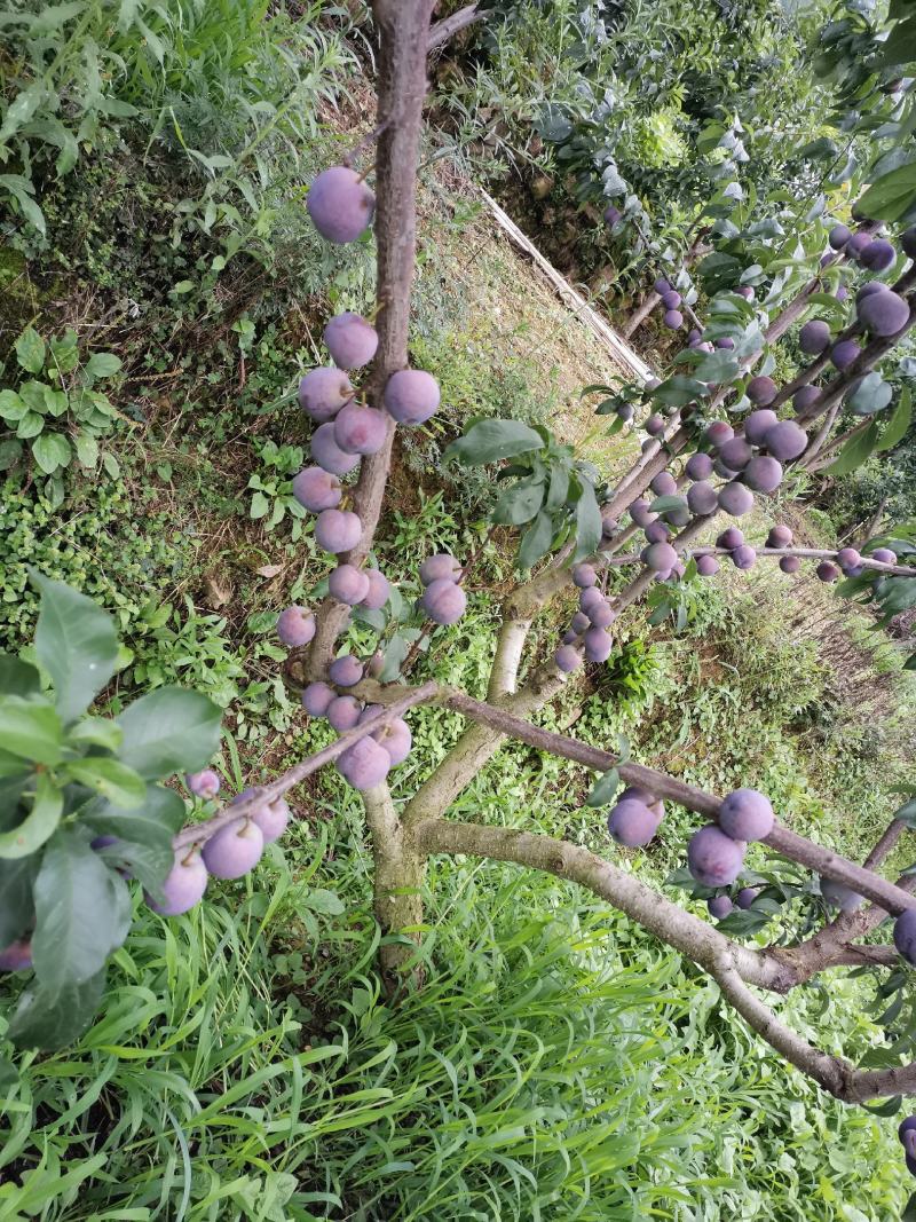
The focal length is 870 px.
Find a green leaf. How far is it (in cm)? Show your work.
Pixel: (76, 912)
Edge pixels: (71, 984), (80, 830)
Size in pixels = √((80 − 71)² + (984 − 830)²) = 154 px
Real size ≈ 7.1 cm
Distance from the camera = focal length × real size / size in pixels = 870 × 7.1 / 154 = 40.1 cm
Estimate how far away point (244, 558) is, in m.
1.50
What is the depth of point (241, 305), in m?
1.46
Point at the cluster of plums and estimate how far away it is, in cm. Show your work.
Pixel: (586, 624)
Edge pixels: (570, 673), (593, 566)
Size in pixels = √((593 − 570)² + (673 − 566)²) = 109 px
Real size ≈ 13.3 cm
Distance from the camera = focal length × real size / size in pixels = 870 × 13.3 / 109 = 106.2 cm
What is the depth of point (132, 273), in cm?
133.0
